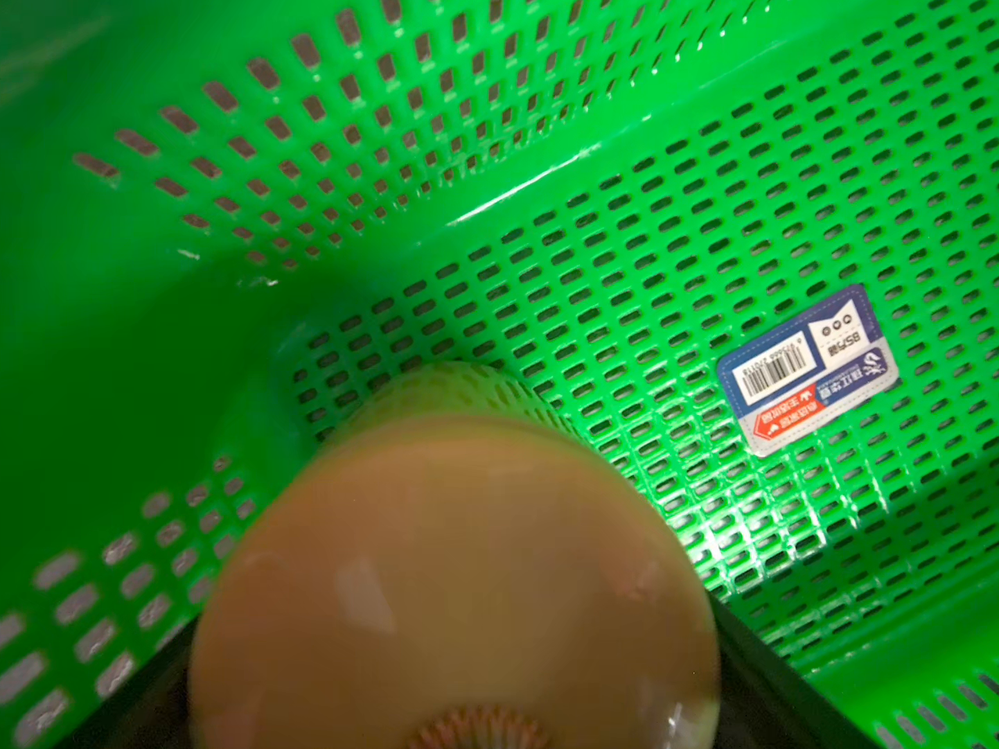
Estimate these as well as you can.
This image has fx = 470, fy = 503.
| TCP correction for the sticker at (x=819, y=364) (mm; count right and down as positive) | [120, -10] |
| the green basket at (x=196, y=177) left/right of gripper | left |
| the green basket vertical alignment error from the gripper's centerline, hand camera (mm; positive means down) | -74 |
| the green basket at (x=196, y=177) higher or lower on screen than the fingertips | higher |
